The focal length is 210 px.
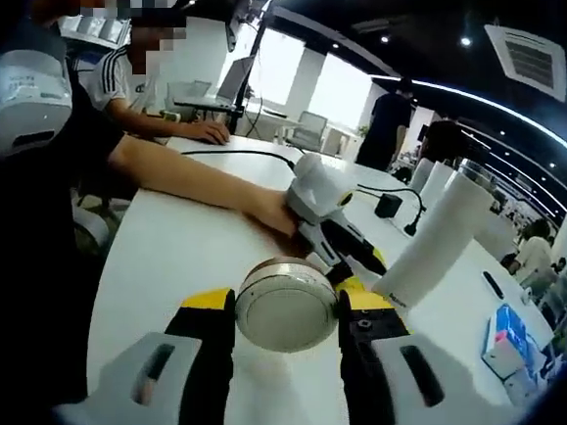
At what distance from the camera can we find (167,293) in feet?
0.56

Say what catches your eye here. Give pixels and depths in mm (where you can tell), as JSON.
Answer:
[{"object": "seated person", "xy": [115, 79]}, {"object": "cup lid", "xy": [286, 307], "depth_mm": 101}]

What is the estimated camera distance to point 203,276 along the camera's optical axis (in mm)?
204

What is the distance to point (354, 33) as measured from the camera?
2.62 meters

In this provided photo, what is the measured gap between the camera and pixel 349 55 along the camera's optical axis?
3645mm

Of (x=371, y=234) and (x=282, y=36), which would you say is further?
(x=282, y=36)

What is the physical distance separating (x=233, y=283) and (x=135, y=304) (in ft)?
0.36

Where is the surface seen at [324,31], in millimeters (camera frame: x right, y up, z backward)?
(811, 3505, -2825)

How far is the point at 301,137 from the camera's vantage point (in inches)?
118.73

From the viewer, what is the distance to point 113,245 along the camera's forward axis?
18.0 centimetres

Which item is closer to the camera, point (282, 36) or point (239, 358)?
point (239, 358)

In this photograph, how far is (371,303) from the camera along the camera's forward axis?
0.286ft

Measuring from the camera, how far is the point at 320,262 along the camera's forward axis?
249 millimetres

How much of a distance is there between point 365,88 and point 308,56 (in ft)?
5.74

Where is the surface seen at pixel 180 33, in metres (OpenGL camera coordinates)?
(-2.064, 3.462, -2.519)

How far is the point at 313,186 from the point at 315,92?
4851mm

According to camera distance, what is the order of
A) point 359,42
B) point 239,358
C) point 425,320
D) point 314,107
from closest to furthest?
point 239,358 → point 425,320 → point 359,42 → point 314,107

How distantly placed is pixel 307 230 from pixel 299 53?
15.943 feet
